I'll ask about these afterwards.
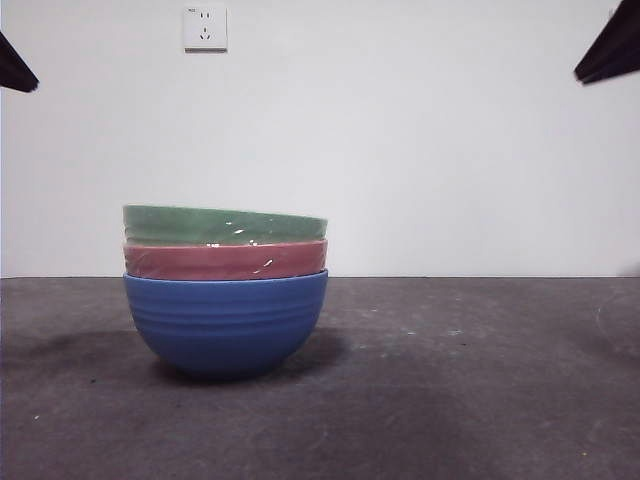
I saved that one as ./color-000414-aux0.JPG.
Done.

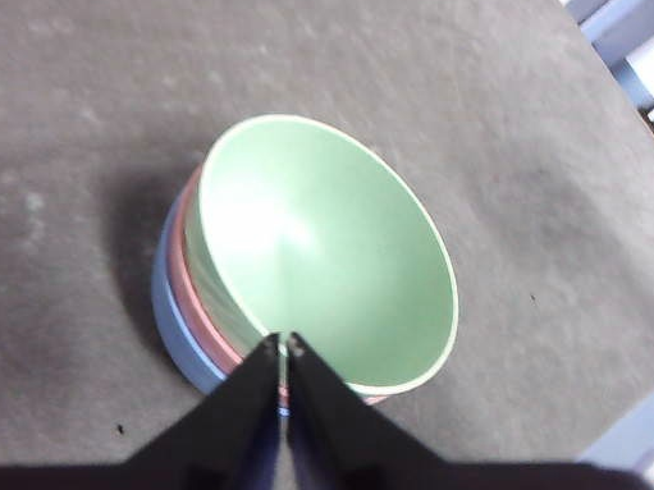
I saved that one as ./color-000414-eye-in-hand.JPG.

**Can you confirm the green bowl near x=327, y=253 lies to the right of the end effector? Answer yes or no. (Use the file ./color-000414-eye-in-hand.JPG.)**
Yes

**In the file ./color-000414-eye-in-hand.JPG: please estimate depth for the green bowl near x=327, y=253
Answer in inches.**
14.4 inches

